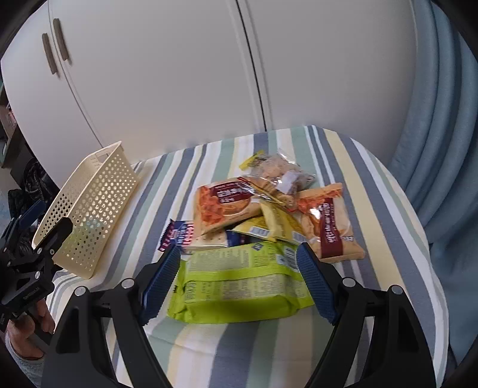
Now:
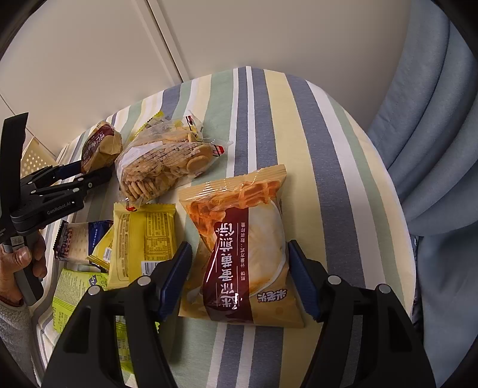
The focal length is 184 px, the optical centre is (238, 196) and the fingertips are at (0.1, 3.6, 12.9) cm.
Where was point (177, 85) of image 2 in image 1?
[264, 132]
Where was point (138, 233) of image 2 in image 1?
[284, 216]
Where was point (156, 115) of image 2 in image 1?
[259, 152]
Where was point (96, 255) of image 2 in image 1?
[244, 233]
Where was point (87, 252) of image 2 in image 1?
[224, 238]
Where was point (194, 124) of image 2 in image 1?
[293, 162]
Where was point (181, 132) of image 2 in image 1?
[290, 166]
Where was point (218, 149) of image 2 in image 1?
[311, 177]
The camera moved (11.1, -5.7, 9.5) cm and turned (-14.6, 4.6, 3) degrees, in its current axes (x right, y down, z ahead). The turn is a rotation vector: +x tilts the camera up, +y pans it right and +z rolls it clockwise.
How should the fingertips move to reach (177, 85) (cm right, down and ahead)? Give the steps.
Same point in image 1: (264, 132)
Lens distortion: too large to triangulate
Depth: about 23.5 cm
Right of the camera: about -9.4 cm
Down from the camera: about -17.2 cm
From the fingertips = (right, down, depth) - fingertips = (-9.4, -17.2, 23.5) - (0.1, 3.6, 12.9) = (-9.5, -20.8, 10.6) cm
Would closing now pinch that exact spot? no
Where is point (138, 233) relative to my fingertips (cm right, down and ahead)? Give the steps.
Same point in image 1: (284, 216)
Lens distortion: too large to triangulate
Depth: about 11.5 cm
Right of the camera: about -7.1 cm
Down from the camera: about 2.6 cm
From the fingertips = (right, down, depth) - fingertips = (-7.1, 2.6, 11.5) - (0.1, 3.6, 12.9) = (-7.2, -1.0, -1.4) cm
Would closing now pinch that exact spot? no
